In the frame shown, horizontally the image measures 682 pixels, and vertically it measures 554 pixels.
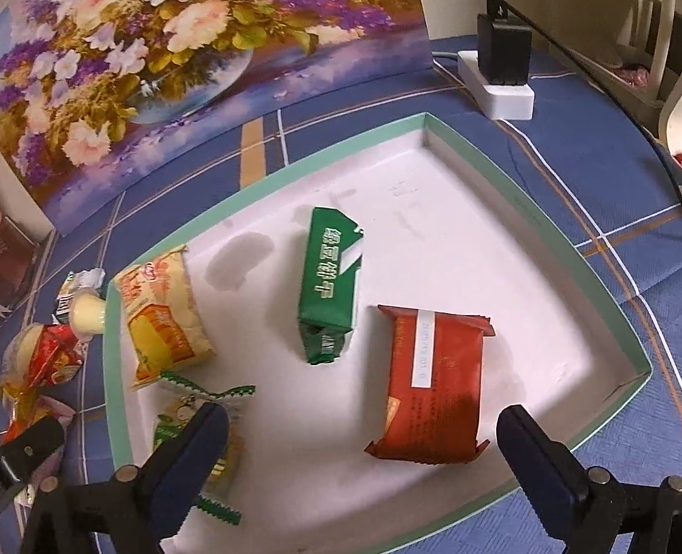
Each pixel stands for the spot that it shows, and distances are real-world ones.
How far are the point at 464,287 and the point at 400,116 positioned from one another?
7.48 inches

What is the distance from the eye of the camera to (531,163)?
213 mm

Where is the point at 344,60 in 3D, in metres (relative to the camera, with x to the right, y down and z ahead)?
(0.001, -0.249, 0.311)

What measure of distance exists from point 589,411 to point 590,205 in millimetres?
148

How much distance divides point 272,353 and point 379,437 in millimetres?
79

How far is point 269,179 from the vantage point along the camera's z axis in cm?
22.4

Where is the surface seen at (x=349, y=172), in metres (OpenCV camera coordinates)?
(0.006, -0.081, 0.241)

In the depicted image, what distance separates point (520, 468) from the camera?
0.075 metres

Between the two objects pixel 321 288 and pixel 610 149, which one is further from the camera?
pixel 610 149

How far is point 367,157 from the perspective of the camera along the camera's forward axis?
238mm

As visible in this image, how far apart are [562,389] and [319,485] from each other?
13.5cm

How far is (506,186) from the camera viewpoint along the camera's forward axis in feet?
0.573

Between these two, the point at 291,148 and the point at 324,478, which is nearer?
the point at 324,478

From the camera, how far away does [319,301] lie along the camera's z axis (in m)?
0.139

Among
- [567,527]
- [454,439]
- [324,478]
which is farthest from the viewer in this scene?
[324,478]

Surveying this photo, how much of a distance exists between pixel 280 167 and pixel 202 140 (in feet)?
0.510

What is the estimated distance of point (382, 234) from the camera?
0.680 ft

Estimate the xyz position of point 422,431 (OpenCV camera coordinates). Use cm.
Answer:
(3.3, 6.3, 11.9)

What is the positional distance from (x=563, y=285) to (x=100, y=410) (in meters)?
0.348

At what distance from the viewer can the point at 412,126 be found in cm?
22.8

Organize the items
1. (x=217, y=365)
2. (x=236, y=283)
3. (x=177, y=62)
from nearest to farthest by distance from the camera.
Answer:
(x=217, y=365), (x=236, y=283), (x=177, y=62)

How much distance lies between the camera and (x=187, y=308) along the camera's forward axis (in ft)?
0.648

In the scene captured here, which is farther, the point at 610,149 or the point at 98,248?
the point at 98,248
